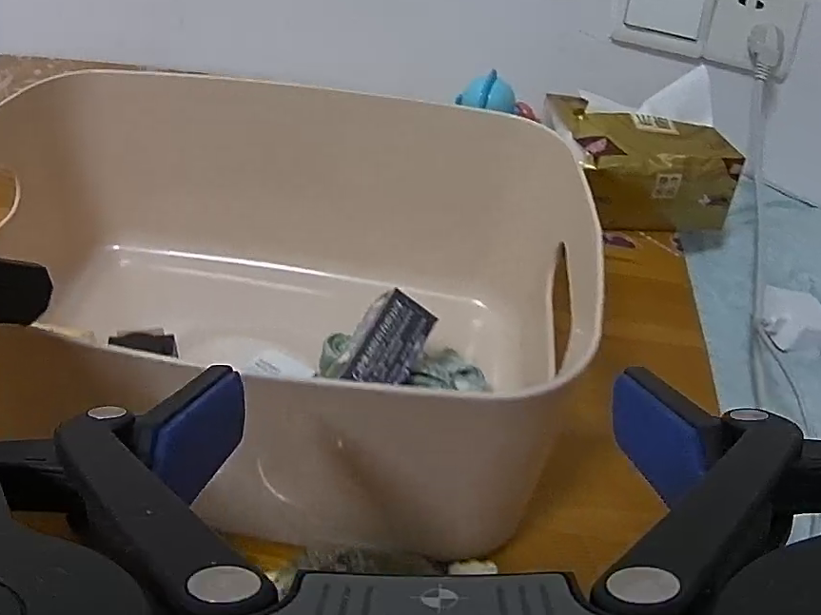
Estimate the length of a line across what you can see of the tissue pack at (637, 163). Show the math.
Physical size: about 8.5 cm
Endpoints: (623, 229), (648, 115)
Apparent size = sqrt((648 - 623)^2 + (229 - 115)^2) = 117 px
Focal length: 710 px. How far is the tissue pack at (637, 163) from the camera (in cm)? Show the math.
Depth = focal length * physical size / apparent size = 710 * 8.5 / 117 = 51.6 cm
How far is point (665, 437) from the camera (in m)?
0.114
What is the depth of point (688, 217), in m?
0.502
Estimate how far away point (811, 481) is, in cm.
8.3
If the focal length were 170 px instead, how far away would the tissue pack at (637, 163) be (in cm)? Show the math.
Depth = focal length * physical size / apparent size = 170 * 8.5 / 117 = 12.4 cm
